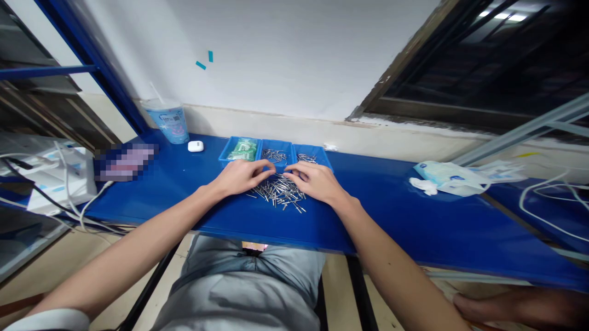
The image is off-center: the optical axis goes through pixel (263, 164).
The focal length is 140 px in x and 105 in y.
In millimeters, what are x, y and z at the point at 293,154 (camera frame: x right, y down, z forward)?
(83, -37, 400)

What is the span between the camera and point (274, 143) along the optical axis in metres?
0.463

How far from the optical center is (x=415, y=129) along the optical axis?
458 millimetres

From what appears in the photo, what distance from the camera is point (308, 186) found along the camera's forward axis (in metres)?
0.290

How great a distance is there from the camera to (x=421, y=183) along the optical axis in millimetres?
410

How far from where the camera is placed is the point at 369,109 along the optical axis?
45.3 cm

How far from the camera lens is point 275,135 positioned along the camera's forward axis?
51.6 cm

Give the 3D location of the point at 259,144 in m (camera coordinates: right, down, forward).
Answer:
(-0.010, -0.079, 0.427)

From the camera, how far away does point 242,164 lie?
27.9 centimetres

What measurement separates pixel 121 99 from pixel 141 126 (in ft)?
0.363

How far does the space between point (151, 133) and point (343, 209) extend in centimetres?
65.2

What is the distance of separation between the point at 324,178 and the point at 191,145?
1.270ft

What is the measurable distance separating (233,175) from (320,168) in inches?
6.63

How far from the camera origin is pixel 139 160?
1.290ft

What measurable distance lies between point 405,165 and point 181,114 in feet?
2.480

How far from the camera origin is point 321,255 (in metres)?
0.458

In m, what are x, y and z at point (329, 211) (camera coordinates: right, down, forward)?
(0.147, 0.138, 0.319)

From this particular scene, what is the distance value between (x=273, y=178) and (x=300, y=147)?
0.555 ft
